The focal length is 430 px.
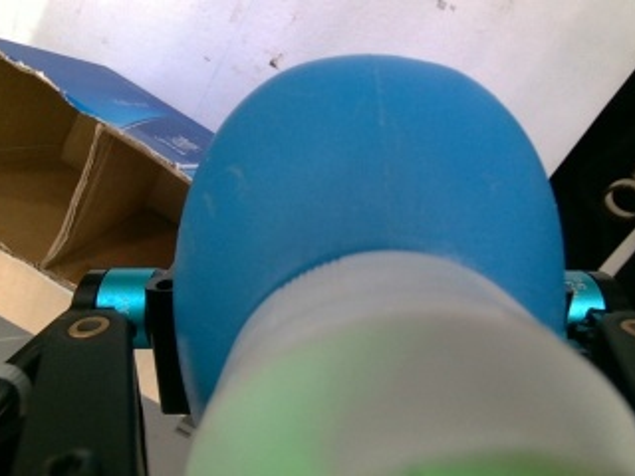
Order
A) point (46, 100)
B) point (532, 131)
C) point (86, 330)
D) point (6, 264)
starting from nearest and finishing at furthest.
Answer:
point (86, 330) < point (46, 100) < point (532, 131) < point (6, 264)

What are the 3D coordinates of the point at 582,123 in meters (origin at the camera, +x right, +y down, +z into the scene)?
(0.224, -0.097, 0.372)

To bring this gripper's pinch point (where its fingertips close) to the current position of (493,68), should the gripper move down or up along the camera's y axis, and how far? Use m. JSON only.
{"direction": "up", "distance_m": 0.149}

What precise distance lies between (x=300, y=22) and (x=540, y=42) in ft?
0.646

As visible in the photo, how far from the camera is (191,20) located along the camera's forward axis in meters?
0.360

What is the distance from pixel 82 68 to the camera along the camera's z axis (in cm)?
30.4

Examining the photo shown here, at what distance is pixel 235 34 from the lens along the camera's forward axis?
36.2cm

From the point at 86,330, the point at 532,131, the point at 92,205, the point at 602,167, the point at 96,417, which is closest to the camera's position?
the point at 96,417

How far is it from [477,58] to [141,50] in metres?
0.286

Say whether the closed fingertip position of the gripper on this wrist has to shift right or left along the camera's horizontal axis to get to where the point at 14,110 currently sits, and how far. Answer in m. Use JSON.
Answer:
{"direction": "left", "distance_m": 0.226}

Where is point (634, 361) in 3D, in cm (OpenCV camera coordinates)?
(5.5, 2.2, 7.7)

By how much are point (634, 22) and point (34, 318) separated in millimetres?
633

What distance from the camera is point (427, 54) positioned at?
1.186ft

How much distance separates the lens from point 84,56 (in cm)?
37.0

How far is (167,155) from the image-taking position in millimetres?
238

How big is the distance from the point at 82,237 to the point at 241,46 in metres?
0.206

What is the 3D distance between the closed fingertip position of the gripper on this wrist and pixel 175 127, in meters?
0.245

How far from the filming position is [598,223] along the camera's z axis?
0.490m

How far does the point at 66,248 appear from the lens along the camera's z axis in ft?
0.842

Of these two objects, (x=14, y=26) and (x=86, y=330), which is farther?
(x=14, y=26)

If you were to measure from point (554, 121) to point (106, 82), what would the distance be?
1.188 feet

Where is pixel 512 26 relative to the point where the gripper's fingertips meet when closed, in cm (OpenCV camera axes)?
(15.3, -17.9, 24.0)

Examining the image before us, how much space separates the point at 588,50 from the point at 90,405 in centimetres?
42.7

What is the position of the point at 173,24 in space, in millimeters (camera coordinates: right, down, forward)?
(-123, -182, 361)

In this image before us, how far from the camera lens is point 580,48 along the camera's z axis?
35.7 cm

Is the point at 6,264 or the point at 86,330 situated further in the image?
the point at 6,264

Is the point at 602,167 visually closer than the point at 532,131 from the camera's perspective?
No
